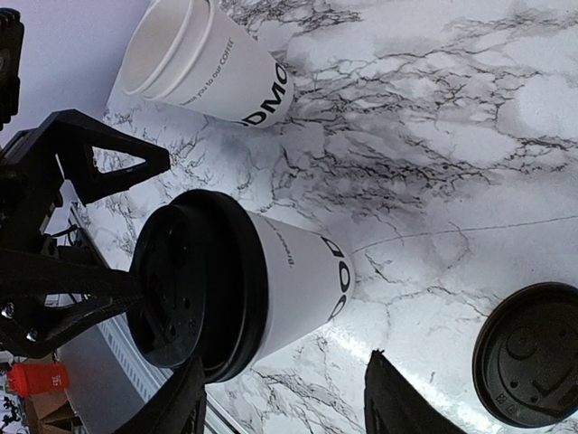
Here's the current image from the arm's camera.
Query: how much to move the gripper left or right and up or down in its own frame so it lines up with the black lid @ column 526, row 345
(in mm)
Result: In the gripper's own frame, pointing the fingers straight at the black lid @ column 526, row 345 calls for a shift of 130 millimeters to the right and 29 millimeters down.
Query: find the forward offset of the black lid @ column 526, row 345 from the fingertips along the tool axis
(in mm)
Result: It's 15 millimeters.
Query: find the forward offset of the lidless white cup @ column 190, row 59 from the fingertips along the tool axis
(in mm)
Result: It's 130 millimeters.
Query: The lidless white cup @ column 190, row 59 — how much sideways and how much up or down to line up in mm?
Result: 56 millimeters to the left and 98 millimeters up, then it's aligned.
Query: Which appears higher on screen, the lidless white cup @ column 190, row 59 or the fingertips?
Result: In the image, the lidless white cup @ column 190, row 59 appears higher than the fingertips.
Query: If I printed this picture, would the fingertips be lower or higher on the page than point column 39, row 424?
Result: In the picture, the fingertips appear higher than point column 39, row 424.
